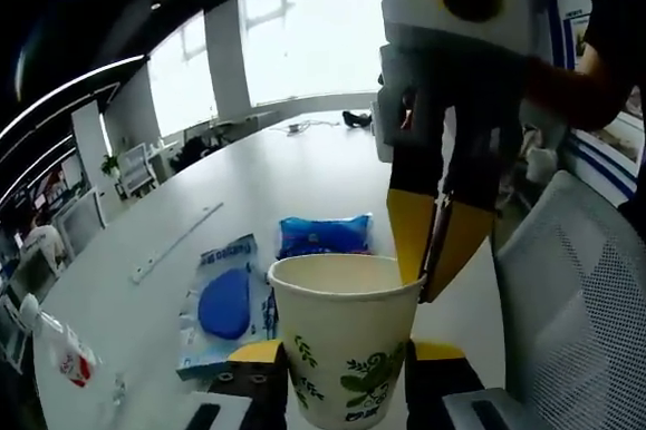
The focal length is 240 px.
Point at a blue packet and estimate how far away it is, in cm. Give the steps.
Location: (305, 236)
Edges: (281, 238), (368, 234)
Span in the image = √((368 - 281)² + (238 - 234)²) = 87 px
Real span ≈ 12.3 cm
Distance from the camera = focal length · real span / span in the image = 240 · 12.3 / 87 = 33.9 cm
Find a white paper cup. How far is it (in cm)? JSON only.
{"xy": [346, 309], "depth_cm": 7.4}
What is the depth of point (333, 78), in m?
2.00
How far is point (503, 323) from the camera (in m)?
0.22
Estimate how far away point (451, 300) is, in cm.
25.1
